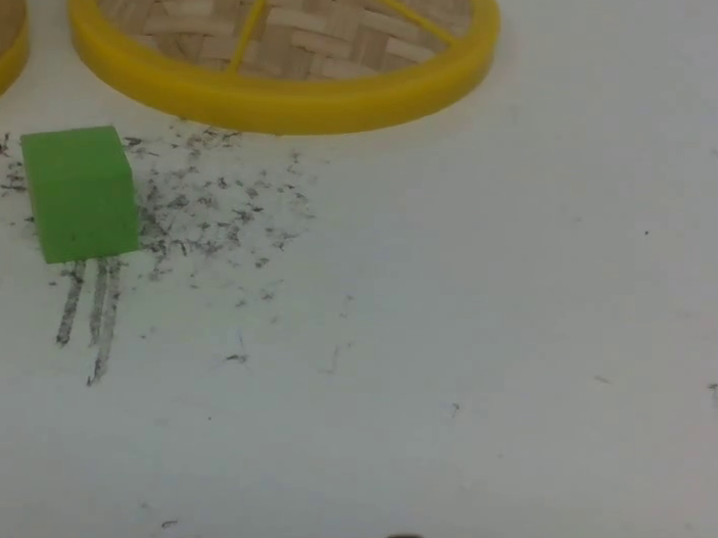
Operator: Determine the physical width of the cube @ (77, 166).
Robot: 3.5 centimetres, roughly.
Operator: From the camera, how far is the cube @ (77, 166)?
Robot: The camera is 32.7 centimetres from the cube @ (77, 166).
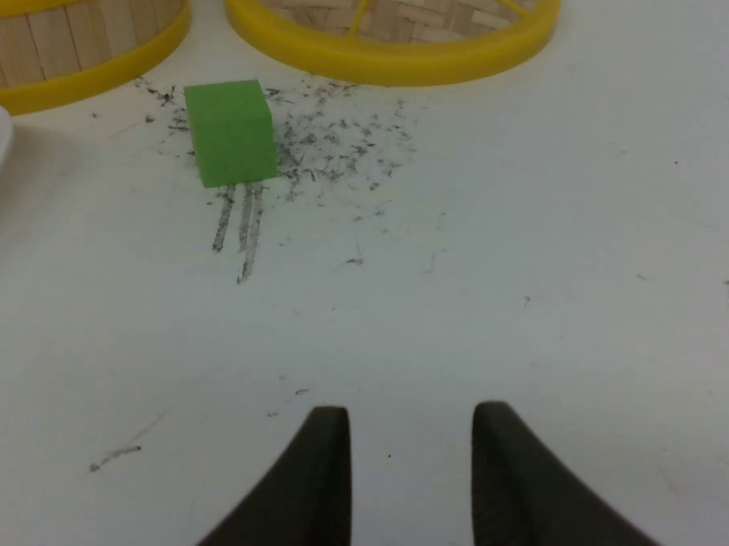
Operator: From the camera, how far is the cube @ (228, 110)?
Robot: The camera is 32.7 centimetres from the cube @ (228, 110).
